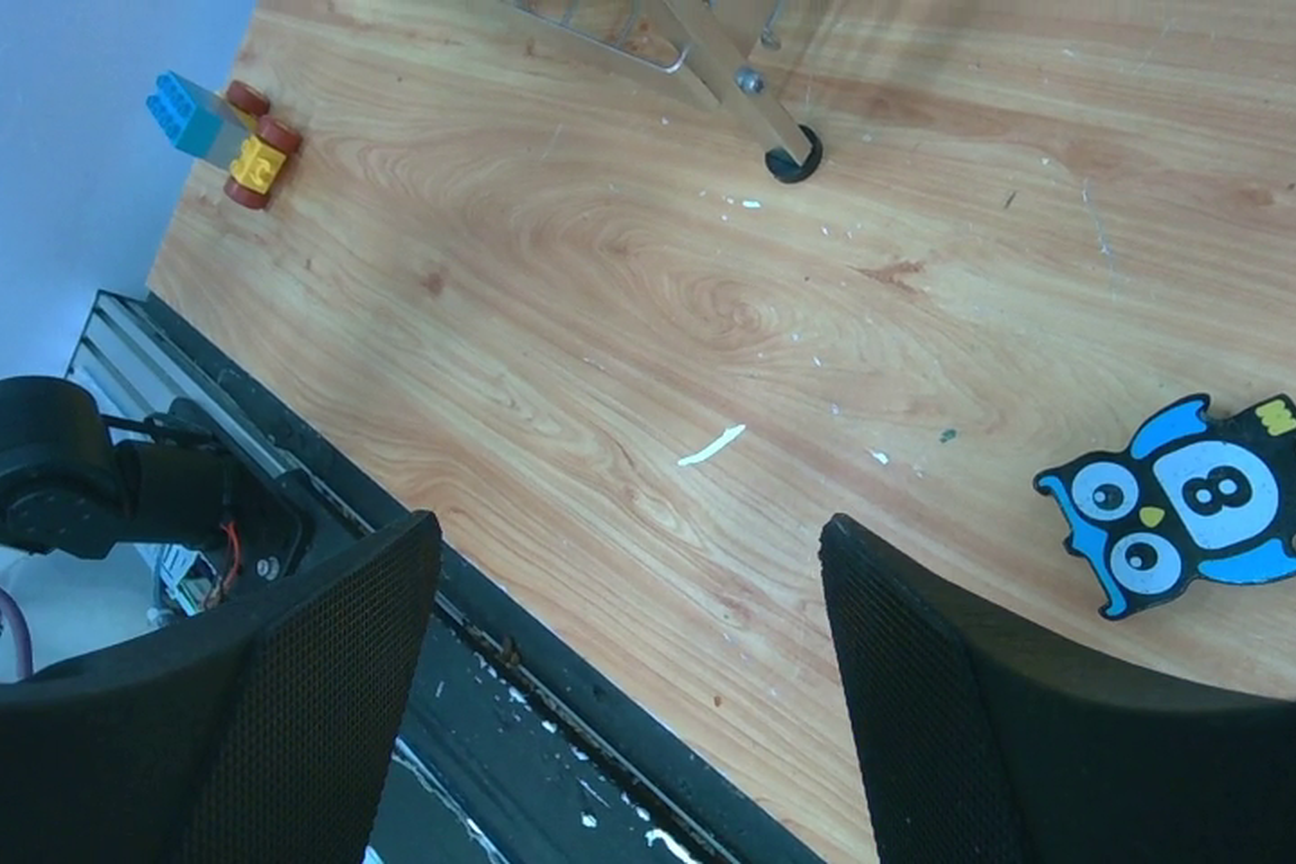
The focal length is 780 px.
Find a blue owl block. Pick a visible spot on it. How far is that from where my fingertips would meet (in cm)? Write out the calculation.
Where the fingertips would meet: pixel (628, 529), depth ≈ 14.9 cm
Blue owl block: pixel (1188, 508), depth ≈ 21.8 cm
Forward = object depth - fingertip depth = 21.8 - 14.9 = 6.9 cm
Right of the fingertips ≈ 15.7 cm
Down from the fingertips ≈ 0.3 cm
Distance = √(forward² + right² + down²) = √(6.9² + 15.7² + 0.3²) = 17.2 cm
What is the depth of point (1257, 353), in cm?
23.1
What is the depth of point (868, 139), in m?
0.311
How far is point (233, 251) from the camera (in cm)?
57.0
